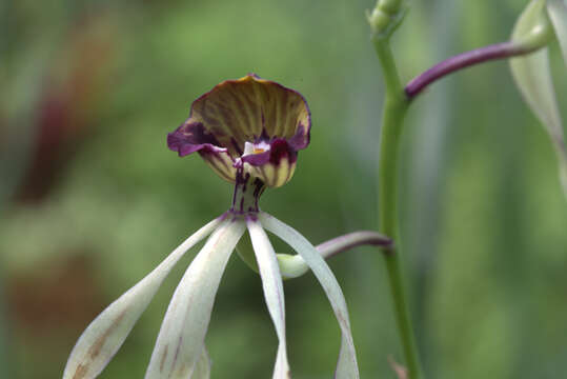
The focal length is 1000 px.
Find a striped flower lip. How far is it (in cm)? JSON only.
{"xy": [246, 130], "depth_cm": 14.7}
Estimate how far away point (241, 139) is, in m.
0.15
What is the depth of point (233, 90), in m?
0.14
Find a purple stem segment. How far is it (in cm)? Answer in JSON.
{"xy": [462, 64], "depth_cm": 15.1}
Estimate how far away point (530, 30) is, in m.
0.16
